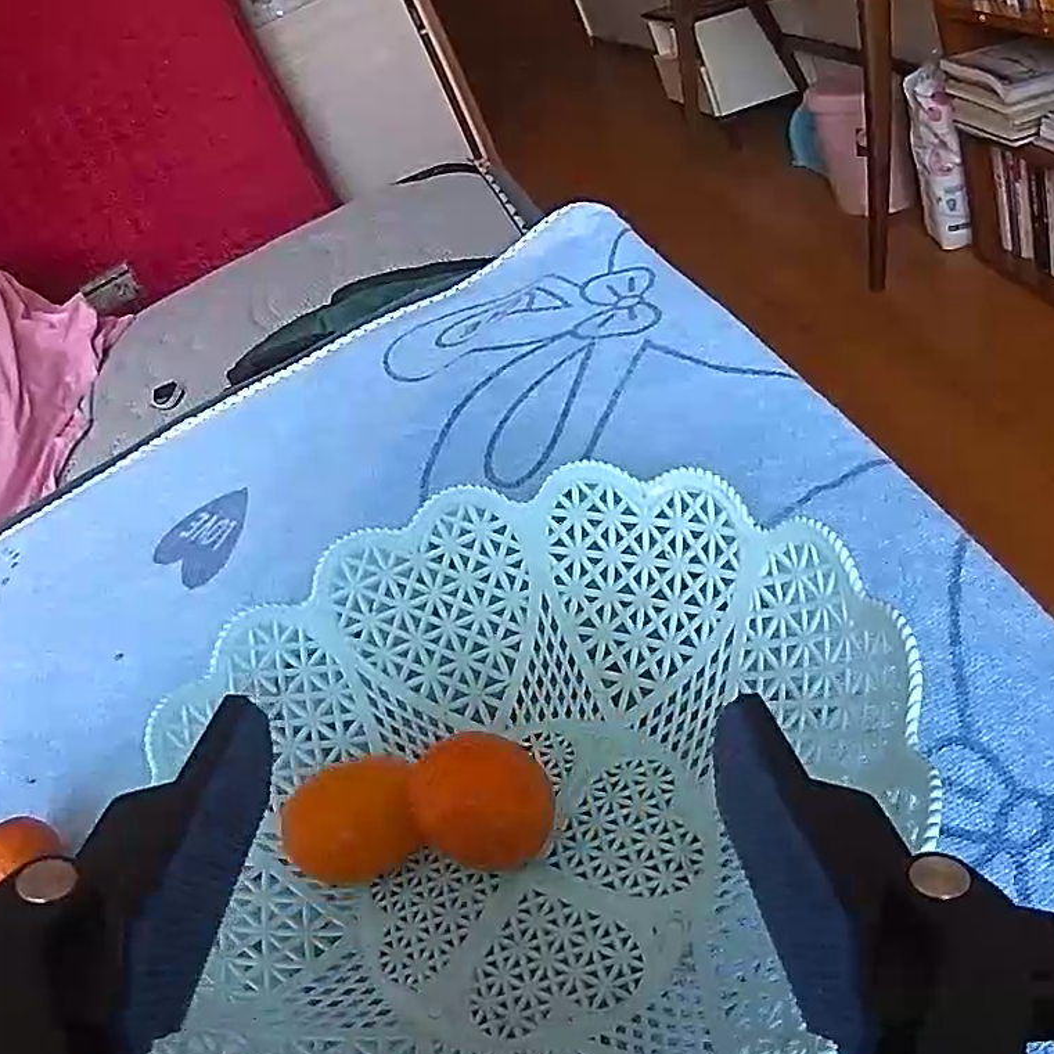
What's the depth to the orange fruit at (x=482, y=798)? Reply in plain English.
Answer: The range from the camera to the orange fruit at (x=482, y=798) is 8 inches.
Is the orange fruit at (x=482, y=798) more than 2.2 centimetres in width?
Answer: yes
